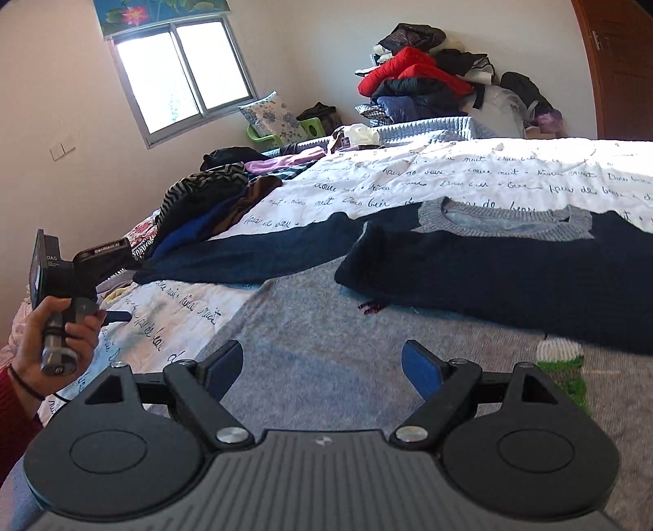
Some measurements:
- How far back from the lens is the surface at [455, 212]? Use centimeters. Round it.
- Roughly 33 cm from the viewpoint.
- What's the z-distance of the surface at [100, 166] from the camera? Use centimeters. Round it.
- That's 152 cm.
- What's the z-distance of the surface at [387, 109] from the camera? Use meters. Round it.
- Somewhere near 1.56 m.
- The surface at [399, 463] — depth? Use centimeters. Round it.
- Close to 5 cm.
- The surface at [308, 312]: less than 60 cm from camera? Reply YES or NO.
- YES
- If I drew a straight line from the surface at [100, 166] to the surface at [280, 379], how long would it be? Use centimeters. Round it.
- Estimated: 209 cm.
